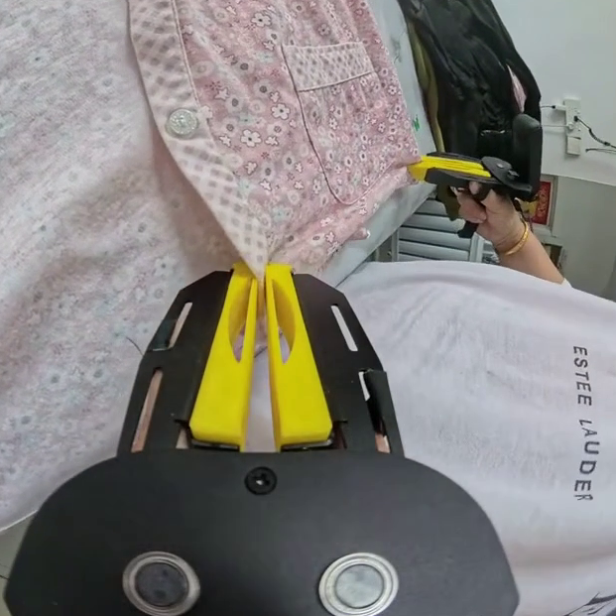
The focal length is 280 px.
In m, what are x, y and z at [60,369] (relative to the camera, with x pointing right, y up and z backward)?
(-0.148, -0.044, -0.127)

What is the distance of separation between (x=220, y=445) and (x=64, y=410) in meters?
0.153

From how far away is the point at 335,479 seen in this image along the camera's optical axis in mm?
53

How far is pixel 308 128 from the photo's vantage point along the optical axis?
0.228m

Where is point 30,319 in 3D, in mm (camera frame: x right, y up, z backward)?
(-155, -14, -108)

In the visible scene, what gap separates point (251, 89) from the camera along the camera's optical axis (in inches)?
6.83

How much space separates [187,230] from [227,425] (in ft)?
0.499

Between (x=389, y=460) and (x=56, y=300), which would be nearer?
(x=389, y=460)

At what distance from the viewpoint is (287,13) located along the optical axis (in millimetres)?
171

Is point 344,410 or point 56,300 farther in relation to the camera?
point 56,300

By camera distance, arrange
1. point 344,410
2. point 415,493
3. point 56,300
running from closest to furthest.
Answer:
point 415,493, point 344,410, point 56,300

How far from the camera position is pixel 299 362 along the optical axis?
8.3 centimetres

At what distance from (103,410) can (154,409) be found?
141 mm

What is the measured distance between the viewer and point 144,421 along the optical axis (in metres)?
0.062

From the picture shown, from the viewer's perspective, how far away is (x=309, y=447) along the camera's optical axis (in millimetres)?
68

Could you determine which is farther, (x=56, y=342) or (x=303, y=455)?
(x=56, y=342)

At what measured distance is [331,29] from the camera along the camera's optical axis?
221mm

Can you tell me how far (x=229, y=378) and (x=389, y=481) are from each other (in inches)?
1.90

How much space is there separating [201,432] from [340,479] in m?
0.034

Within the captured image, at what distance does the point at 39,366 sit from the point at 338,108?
0.353 metres

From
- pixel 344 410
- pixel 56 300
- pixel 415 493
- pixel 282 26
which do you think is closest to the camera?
pixel 415 493

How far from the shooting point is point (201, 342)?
0.270 feet

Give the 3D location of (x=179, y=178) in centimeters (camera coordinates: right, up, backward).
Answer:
(-8.6, 8.7, -16.2)
